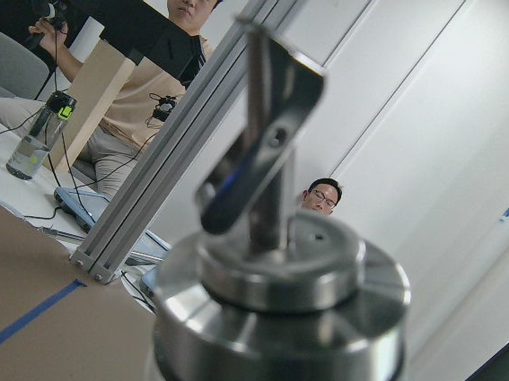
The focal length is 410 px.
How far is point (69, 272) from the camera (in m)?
0.56
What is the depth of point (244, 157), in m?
0.15
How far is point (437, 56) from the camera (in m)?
2.35
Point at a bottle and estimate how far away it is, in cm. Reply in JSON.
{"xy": [32, 150], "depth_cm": 101.3}
